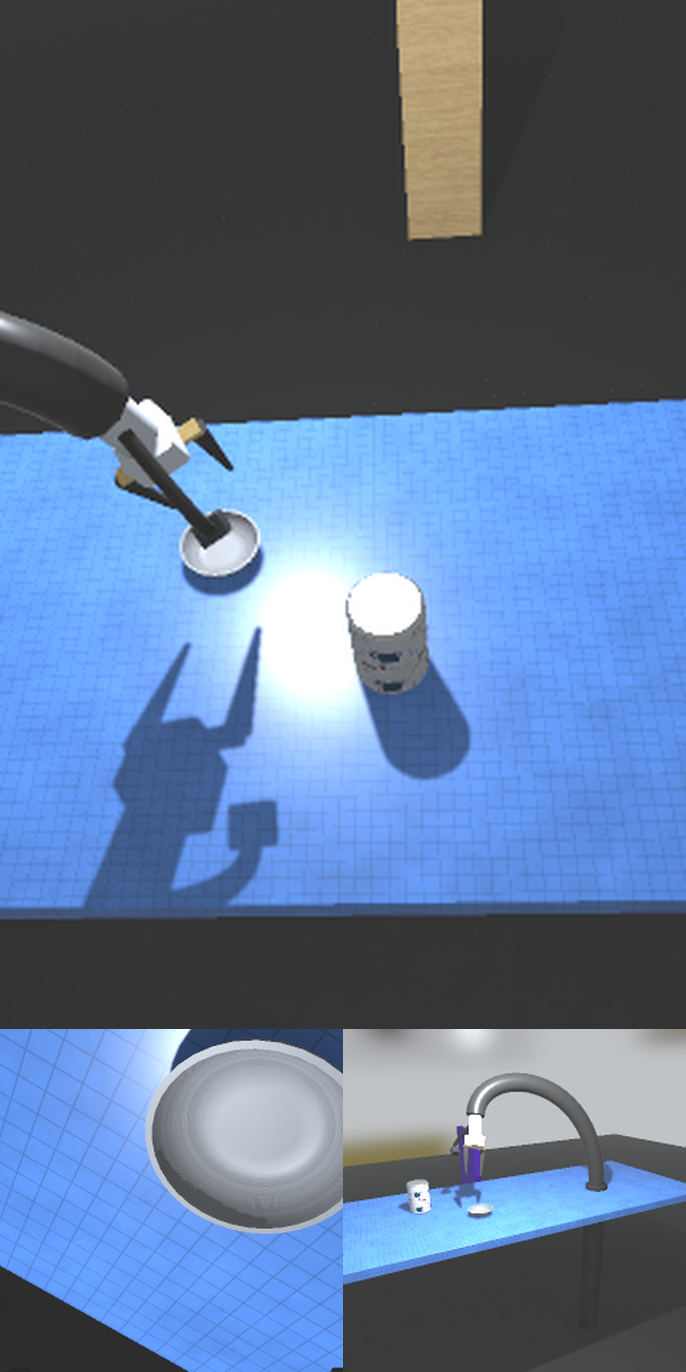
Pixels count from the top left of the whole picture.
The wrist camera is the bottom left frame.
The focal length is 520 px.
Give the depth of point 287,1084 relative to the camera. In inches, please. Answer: 8.3 in.
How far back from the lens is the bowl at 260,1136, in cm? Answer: 22.7 cm.
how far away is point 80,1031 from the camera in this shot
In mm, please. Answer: 223 mm.
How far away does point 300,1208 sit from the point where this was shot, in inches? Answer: 9.1 in.
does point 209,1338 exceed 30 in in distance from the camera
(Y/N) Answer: N.
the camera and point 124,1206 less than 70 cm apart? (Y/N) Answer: Y.
